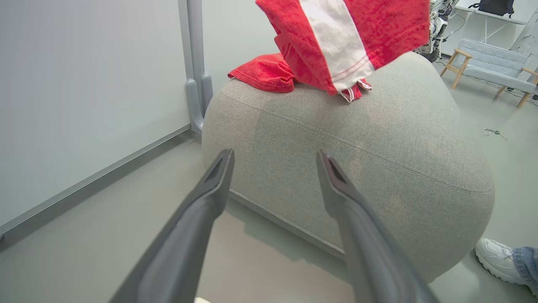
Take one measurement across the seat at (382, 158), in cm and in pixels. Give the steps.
Actual size ≈ 42.7 cm
Endpoints: (258, 89), (490, 218)
Size in pixels = √((490 - 258)² + (218 - 89)²) = 265 px
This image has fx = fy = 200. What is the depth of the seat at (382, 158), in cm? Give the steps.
Distance from the camera = focal length × actual size / size in pixels = 200 × 42.7 / 265 = 32.2 cm
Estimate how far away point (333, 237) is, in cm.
38.9
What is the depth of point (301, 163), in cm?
34.9
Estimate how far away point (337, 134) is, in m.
0.33
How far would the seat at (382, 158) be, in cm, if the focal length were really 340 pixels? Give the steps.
Distance from the camera = focal length × actual size / size in pixels = 340 × 42.7 / 265 = 54.8 cm
